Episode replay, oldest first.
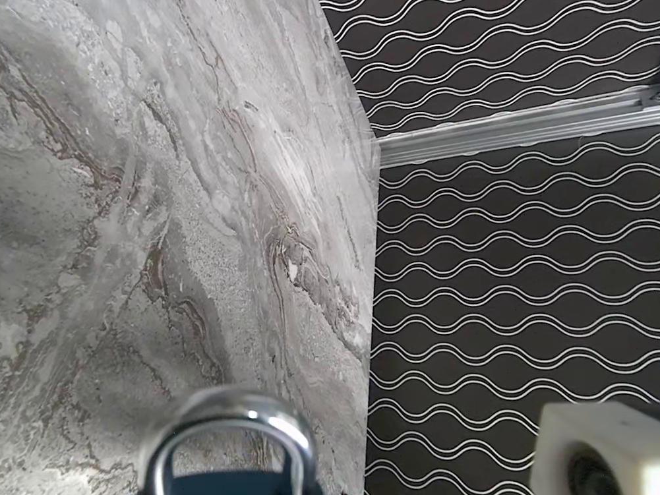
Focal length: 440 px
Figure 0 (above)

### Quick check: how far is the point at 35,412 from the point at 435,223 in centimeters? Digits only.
68.7

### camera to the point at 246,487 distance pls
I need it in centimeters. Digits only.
8.4

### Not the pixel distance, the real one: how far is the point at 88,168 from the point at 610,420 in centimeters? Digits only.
21.4

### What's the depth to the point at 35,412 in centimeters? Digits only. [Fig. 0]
16.3

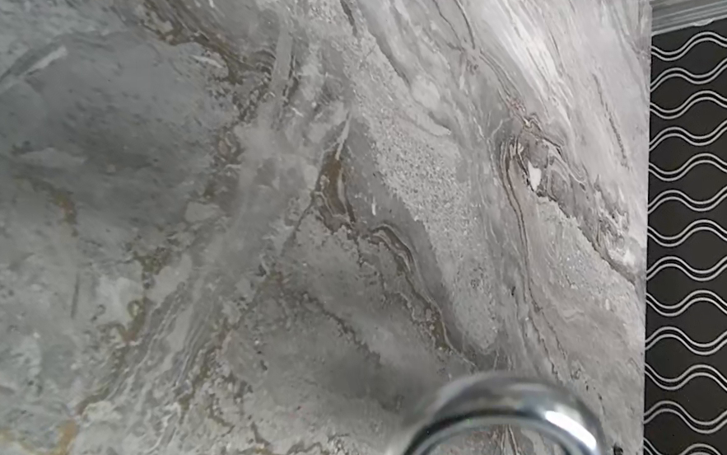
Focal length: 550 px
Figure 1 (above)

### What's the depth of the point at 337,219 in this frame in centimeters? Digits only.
25.2

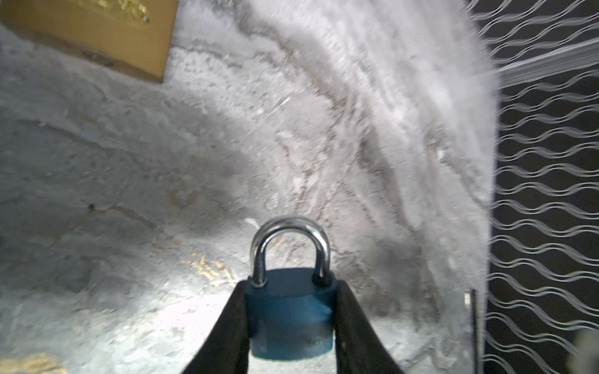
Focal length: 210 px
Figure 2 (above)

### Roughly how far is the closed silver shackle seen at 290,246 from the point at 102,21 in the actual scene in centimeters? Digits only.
16.8

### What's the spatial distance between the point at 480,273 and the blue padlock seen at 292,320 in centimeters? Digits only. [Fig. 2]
55.7

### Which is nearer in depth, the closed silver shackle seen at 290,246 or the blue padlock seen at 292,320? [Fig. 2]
blue padlock

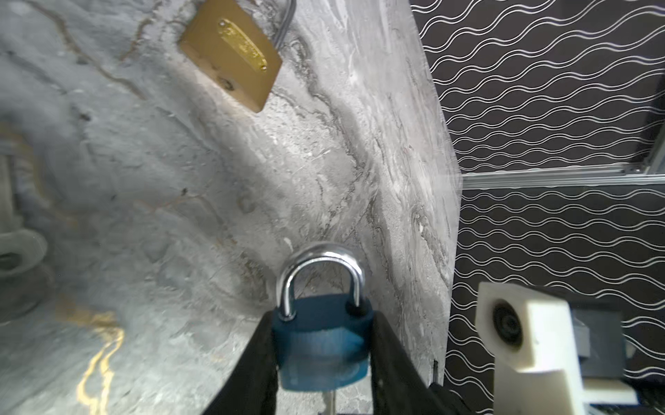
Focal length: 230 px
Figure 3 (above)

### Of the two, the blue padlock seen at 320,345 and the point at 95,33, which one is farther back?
point at 95,33

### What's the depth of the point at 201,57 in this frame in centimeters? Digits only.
13.4

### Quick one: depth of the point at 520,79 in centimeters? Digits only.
50.6

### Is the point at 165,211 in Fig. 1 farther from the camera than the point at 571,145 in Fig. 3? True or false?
False.

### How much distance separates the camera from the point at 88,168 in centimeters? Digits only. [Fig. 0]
19.9

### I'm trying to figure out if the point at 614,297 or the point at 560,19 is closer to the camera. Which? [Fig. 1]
point at 560,19

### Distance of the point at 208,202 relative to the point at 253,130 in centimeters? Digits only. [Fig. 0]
9.5

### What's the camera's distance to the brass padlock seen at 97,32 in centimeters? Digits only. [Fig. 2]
9.6

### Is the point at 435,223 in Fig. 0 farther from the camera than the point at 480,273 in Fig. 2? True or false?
True.

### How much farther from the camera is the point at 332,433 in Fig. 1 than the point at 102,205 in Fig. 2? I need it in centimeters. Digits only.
13.7

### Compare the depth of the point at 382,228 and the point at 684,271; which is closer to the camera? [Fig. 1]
point at 382,228

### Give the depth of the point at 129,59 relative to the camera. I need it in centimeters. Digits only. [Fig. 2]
10.4

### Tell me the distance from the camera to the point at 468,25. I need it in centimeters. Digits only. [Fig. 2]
42.7

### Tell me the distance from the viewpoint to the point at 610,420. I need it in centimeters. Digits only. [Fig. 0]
12.2

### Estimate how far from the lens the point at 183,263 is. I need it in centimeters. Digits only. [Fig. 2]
12.9

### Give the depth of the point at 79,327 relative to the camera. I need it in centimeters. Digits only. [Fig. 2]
10.3

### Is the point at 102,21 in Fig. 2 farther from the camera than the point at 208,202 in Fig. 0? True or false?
False.

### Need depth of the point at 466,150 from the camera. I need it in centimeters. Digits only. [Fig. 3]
70.6

